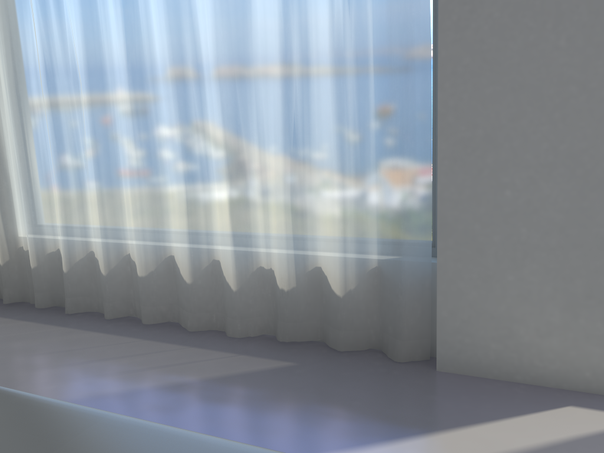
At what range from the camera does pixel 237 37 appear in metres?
2.71

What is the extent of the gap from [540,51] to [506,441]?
1528mm

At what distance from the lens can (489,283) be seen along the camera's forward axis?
7.72 ft

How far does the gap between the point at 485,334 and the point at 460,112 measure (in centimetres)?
101

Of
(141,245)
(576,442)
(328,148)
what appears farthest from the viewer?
(141,245)

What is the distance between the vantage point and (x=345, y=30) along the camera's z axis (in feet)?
8.09

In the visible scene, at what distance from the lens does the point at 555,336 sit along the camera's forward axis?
2281 millimetres

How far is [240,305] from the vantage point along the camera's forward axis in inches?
117

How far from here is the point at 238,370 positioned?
262 cm

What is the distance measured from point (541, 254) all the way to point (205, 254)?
1794mm

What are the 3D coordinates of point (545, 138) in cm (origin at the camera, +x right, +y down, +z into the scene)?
(100, -36, 215)

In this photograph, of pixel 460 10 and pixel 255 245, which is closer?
pixel 460 10

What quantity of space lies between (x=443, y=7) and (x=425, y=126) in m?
0.51

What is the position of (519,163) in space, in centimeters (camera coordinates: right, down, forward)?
(92, -27, 221)

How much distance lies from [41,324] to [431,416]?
2558 mm

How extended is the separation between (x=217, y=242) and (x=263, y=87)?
36.5 inches

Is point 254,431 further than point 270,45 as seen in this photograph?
No

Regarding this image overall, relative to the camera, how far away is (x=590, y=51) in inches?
80.2

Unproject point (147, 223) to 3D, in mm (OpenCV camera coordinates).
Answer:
(-938, -16, 3169)

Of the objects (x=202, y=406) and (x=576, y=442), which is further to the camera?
(x=202, y=406)

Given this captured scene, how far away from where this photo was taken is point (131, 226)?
3247 millimetres

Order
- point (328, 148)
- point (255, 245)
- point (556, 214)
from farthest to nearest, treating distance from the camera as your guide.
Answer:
point (255, 245)
point (328, 148)
point (556, 214)

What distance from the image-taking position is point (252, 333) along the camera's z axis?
3007mm
